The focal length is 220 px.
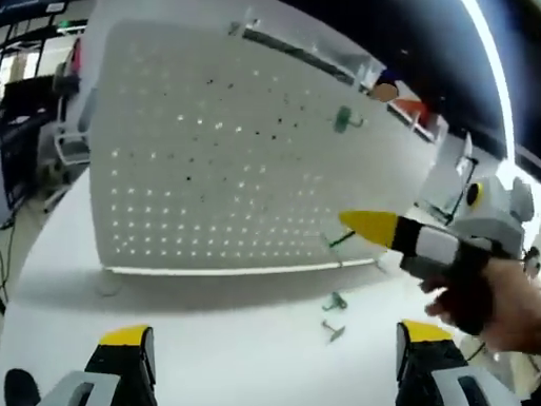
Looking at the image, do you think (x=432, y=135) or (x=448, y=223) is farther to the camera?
(x=432, y=135)

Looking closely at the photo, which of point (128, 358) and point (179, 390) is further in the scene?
point (179, 390)

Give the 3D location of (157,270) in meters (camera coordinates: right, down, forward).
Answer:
(-0.200, 0.114, 0.344)

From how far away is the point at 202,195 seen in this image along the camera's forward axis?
30.5 centimetres

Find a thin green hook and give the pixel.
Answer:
(338, 240)

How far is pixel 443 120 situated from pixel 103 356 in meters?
5.695

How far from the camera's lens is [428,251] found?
12.7 centimetres

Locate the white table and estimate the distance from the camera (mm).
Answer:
(248, 387), 215 mm

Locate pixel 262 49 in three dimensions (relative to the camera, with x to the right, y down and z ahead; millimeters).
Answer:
(-10, -194, 233)

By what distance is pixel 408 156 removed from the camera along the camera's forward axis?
438 mm

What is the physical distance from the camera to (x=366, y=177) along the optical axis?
415 mm

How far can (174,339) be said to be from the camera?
24.7 centimetres

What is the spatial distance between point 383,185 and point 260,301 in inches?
13.82

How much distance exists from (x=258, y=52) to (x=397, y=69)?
3956mm

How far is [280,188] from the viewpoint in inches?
13.83

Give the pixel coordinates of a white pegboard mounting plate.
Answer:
(217, 165)

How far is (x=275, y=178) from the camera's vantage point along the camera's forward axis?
1.108 ft

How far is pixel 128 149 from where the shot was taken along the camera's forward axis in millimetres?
232

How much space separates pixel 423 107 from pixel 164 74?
4881 millimetres

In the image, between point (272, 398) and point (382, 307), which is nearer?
point (272, 398)
